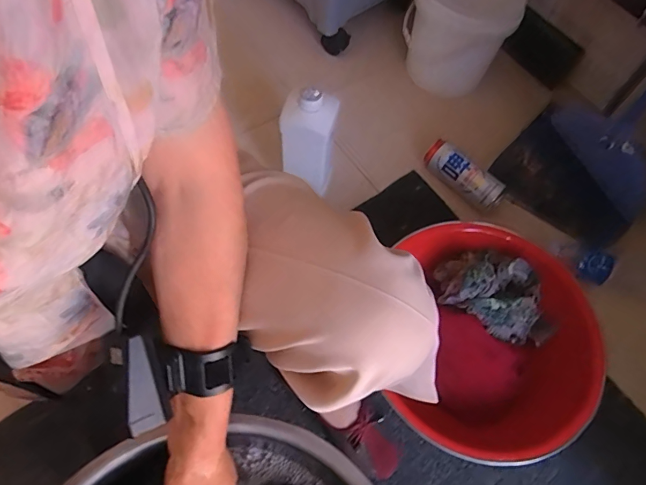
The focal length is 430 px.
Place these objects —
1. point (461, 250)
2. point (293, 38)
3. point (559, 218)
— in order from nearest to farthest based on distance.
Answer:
point (461, 250)
point (559, 218)
point (293, 38)

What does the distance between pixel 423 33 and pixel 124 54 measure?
85.5 centimetres

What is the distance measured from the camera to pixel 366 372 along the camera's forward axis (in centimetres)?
26.6

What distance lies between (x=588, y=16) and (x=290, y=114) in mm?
686

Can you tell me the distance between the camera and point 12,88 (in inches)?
6.27

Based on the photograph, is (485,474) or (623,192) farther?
(623,192)

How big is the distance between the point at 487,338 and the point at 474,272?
10.0 cm

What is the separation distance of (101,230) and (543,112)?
34.30 inches

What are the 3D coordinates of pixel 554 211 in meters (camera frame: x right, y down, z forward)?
(0.470, -0.063, 0.858)

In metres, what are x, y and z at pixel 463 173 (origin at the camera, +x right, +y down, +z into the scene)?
(0.271, -0.133, 0.824)

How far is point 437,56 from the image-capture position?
934mm

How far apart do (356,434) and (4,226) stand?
523 mm

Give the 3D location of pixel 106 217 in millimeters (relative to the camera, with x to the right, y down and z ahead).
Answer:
(-120, -14, 246)

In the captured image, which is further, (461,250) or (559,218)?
(559,218)

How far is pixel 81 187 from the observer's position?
0.210 meters

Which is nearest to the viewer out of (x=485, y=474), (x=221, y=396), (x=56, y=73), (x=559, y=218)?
(x=56, y=73)

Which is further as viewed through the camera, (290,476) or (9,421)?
(9,421)

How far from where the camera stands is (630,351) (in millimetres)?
766

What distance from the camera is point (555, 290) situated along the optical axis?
0.644 metres

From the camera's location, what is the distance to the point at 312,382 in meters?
0.317

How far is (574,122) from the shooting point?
77.1cm

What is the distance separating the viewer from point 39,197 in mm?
191

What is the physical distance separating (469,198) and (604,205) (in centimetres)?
24.2
